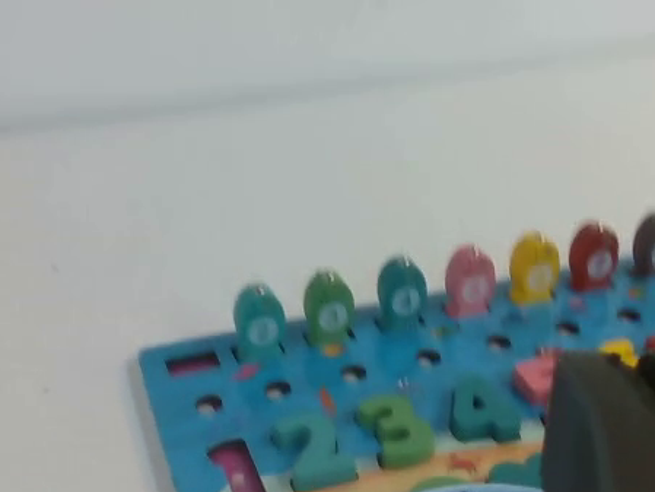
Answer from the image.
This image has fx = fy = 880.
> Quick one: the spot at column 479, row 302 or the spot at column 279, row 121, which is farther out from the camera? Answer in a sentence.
Out of the spot at column 279, row 121 and the spot at column 479, row 302, the one further from the camera is the spot at column 279, row 121.
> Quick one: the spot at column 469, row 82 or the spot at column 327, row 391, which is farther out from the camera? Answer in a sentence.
Out of the spot at column 327, row 391 and the spot at column 469, row 82, the one further from the camera is the spot at column 469, row 82.
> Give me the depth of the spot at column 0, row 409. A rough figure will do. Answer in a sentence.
The image puts the spot at column 0, row 409 at a depth of 15 in.
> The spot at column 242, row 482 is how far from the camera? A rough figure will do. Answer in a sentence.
In camera coordinates, the spot at column 242, row 482 has a depth of 14 in.
